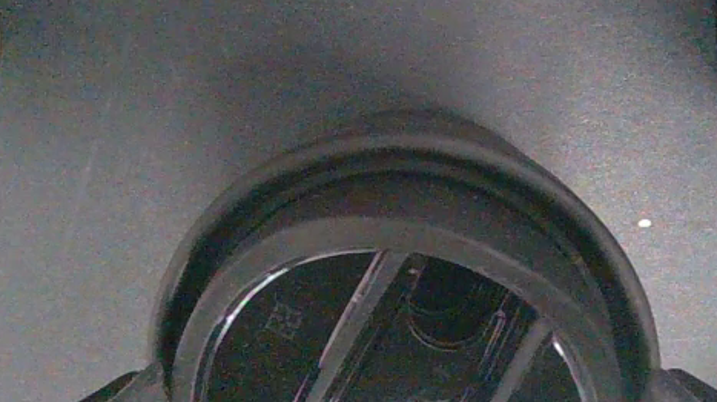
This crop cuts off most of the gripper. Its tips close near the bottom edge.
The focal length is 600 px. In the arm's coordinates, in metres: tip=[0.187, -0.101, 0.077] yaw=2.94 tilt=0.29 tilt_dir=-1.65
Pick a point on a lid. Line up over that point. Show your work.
Lid: at (401, 375)
Going straight down, the gripper lands at: (404, 401)
Gap right in the image ≈ 0.000 m
Gap up in the image ≈ 0.007 m
Image right, in the arm's axes = (cos(yaw), sin(yaw)) = (cos(2.94), sin(2.94)) = (-0.980, 0.200)
Image up, in the arm's axes = (-sin(yaw), cos(yaw)) = (-0.200, -0.980)
Move = gap right · image right + gap up · image up = 0.000 · (-0.980, 0.200) + 0.007 · (-0.200, -0.980) = (-0.001, -0.007) m
Target = tip + move = (0.187, -0.101) + (-0.001, -0.007) = (0.186, -0.108) m
Length of the move = √((-0.001)² + (-0.007)²) = 0.007 m
Lined up already (within 0.02 m)? 0.007 < 0.02, so yes
